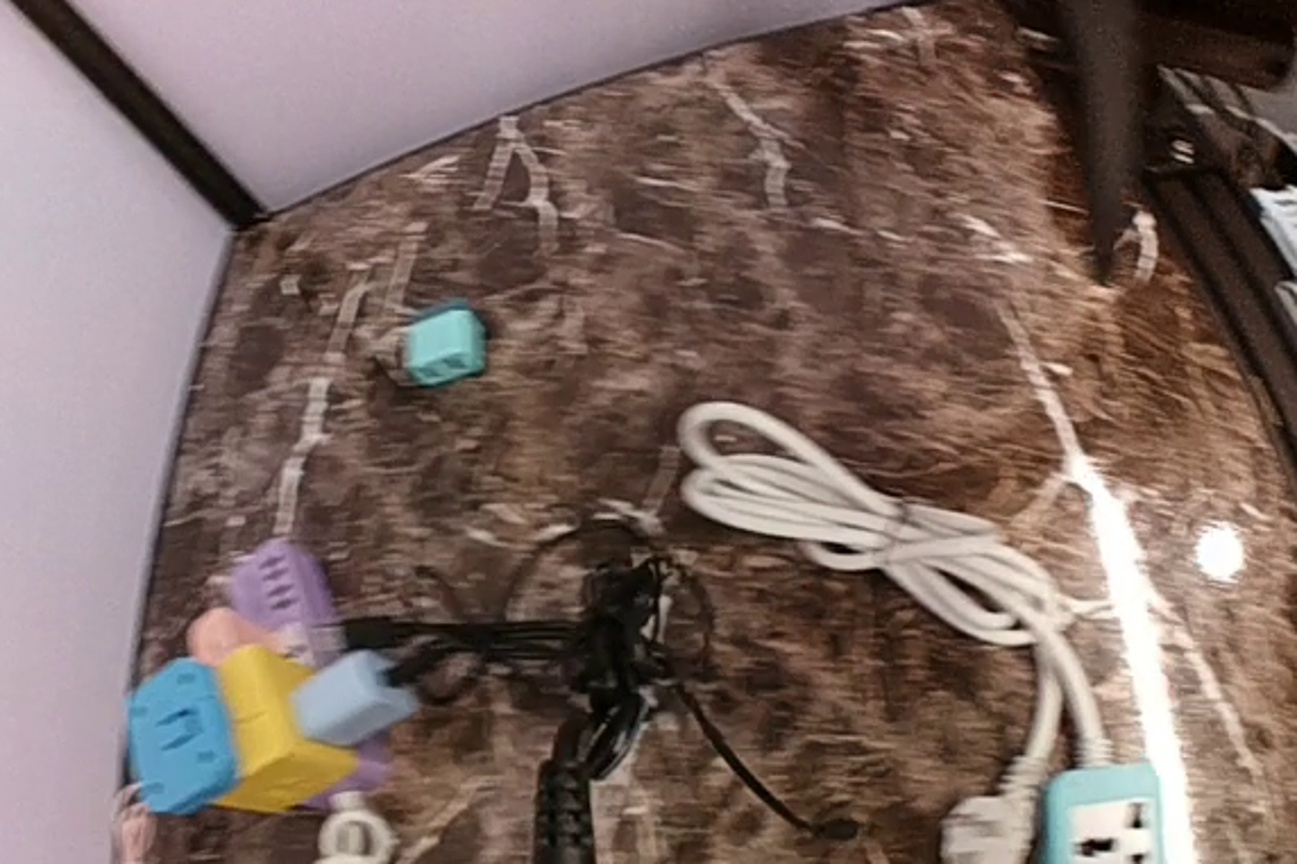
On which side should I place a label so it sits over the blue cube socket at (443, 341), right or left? Left.
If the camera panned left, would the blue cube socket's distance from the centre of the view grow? No.
